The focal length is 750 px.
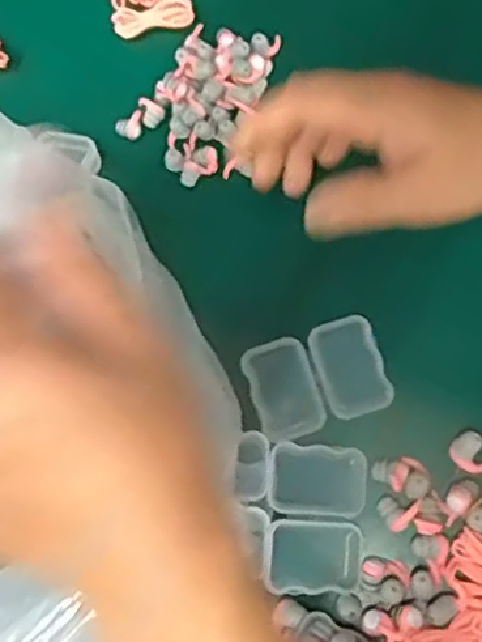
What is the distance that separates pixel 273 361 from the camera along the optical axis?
1.396 feet

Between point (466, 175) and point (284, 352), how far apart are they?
0.158m

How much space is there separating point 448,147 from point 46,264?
0.169 metres

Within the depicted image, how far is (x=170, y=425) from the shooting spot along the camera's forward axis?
0.217 metres

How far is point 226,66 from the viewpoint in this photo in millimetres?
463

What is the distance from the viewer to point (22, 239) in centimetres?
24.0

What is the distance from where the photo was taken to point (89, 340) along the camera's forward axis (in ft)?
0.707

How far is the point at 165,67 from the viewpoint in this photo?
0.479m

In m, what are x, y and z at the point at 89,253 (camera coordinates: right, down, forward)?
(-0.045, -0.020, 0.245)

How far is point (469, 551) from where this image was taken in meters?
0.379

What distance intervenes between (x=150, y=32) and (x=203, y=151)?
0.302ft

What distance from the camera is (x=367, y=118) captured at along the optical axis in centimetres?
31.6

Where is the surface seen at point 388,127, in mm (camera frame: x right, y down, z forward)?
(62, -80, 313)

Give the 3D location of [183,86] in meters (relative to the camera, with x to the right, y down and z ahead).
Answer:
(-0.031, -0.136, 0.461)

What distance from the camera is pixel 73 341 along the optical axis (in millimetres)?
213
